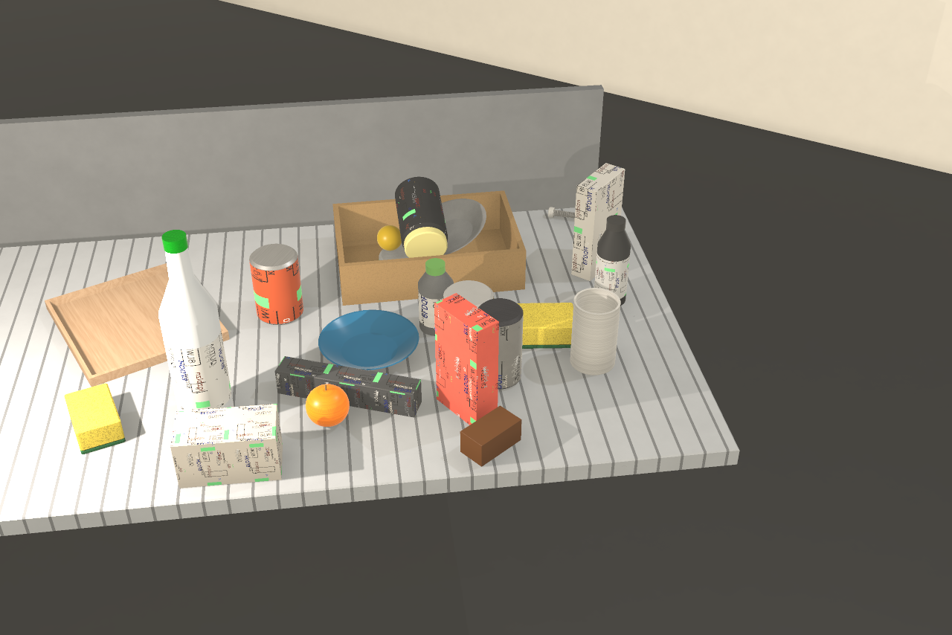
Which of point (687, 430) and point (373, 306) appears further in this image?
point (373, 306)

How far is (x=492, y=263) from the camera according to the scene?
1.789 m

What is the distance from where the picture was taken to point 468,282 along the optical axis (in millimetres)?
1650

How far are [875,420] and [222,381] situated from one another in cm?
174.8

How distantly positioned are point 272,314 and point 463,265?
0.313 metres

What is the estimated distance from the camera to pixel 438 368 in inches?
61.44

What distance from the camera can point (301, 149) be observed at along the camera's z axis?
214.4 cm

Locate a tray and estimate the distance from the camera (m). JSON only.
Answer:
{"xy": [115, 324], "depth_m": 1.744}

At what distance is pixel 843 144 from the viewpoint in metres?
3.804

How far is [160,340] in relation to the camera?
170.9 centimetres

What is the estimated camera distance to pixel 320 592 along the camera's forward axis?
2234 mm

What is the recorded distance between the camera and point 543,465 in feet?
4.888

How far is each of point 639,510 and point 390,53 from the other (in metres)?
2.644

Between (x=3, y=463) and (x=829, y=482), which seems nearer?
(x=3, y=463)

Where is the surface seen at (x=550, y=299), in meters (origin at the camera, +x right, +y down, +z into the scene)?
(0.122, -0.030, 1.806)

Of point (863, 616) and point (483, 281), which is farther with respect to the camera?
point (863, 616)

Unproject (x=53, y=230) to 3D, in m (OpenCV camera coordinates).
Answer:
(-0.829, -0.170, 2.174)

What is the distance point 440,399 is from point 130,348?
493 millimetres
